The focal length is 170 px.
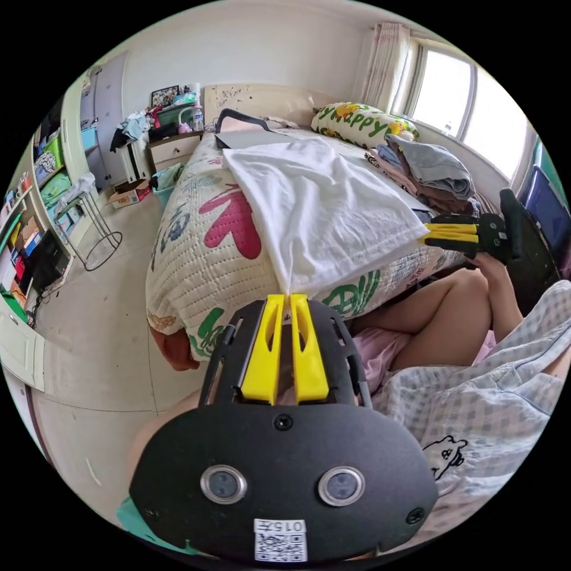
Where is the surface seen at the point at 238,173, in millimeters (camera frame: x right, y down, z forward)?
(-85, -203, 240)

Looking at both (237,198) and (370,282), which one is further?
(370,282)

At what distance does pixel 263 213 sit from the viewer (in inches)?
7.73

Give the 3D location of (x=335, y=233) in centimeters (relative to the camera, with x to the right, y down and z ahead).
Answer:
(6.2, -7.3, 20.1)

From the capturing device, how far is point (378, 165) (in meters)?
0.54

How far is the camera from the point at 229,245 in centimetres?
19.5

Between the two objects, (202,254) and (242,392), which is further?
(202,254)

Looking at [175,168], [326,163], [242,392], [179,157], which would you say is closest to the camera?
[242,392]

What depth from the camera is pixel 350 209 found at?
22.0 cm

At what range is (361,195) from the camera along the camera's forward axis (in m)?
0.23

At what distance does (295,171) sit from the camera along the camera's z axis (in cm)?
25.2

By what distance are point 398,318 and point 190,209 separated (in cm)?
58.0

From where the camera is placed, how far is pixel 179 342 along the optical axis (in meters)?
0.31

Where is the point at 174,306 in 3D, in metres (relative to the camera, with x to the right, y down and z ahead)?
(-0.171, 0.024, 0.218)

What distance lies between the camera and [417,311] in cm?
38.0

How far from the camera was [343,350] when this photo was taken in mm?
77

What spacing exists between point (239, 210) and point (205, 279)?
107 millimetres

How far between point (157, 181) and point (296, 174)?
1.03 m

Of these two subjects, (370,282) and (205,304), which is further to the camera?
(370,282)

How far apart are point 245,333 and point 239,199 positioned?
217mm

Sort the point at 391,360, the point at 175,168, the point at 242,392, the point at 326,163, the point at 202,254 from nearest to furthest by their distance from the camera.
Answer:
the point at 242,392 < the point at 202,254 < the point at 326,163 < the point at 391,360 < the point at 175,168

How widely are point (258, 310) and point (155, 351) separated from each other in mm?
642

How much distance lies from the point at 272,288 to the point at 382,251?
0.16 meters
